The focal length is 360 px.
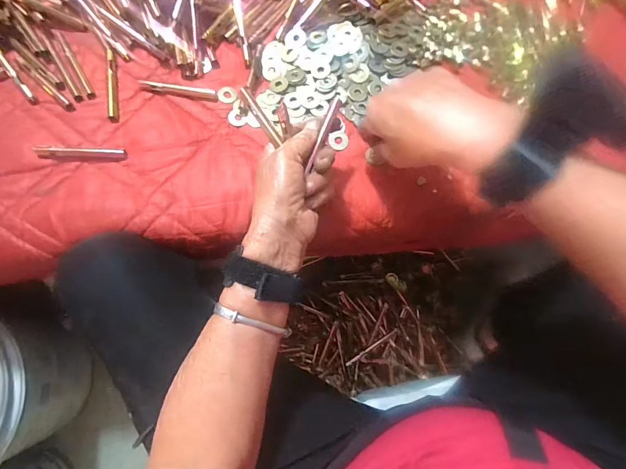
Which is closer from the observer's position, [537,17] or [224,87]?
[224,87]

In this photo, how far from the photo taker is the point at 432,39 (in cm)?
44.3

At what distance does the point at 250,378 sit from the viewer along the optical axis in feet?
0.912

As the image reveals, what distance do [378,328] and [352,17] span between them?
46.6 centimetres

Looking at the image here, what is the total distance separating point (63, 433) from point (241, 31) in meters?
0.754

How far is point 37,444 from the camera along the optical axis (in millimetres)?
586

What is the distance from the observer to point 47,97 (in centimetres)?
38.3

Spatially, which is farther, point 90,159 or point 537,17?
point 537,17

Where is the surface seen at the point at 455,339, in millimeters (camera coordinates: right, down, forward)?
(285, 213, 747)

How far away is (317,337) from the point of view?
643 millimetres

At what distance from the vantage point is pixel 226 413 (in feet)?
0.863

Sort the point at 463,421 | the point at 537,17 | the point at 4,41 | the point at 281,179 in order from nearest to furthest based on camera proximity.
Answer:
the point at 281,179, the point at 463,421, the point at 4,41, the point at 537,17

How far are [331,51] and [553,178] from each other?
28.4 cm

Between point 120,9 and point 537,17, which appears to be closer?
point 120,9

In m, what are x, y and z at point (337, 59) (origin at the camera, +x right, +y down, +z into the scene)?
(0.026, -0.199, 0.420)

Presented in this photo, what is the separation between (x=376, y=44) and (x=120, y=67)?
0.978 ft

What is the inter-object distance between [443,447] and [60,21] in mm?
598

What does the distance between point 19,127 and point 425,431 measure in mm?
515

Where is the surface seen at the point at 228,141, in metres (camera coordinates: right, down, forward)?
(-0.094, -0.102, 0.397)

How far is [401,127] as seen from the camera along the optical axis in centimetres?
28.6

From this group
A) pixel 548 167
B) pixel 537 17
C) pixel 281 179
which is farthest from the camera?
pixel 537 17

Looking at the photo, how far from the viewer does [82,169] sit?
37.5cm

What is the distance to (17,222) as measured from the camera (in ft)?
1.142
